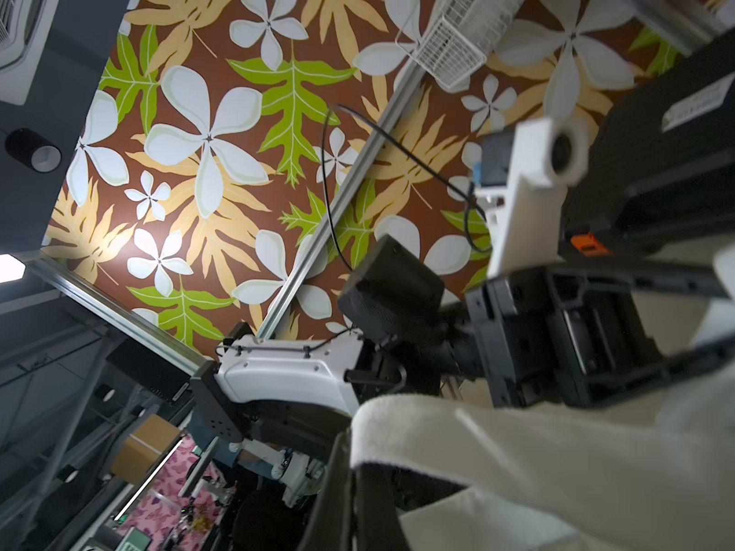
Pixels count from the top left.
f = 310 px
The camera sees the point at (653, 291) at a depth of 13.4cm.
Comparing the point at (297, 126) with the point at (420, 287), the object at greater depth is the point at (297, 126).
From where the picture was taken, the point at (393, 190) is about 63.3cm away.
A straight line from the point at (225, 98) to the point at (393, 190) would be 37.1cm long.
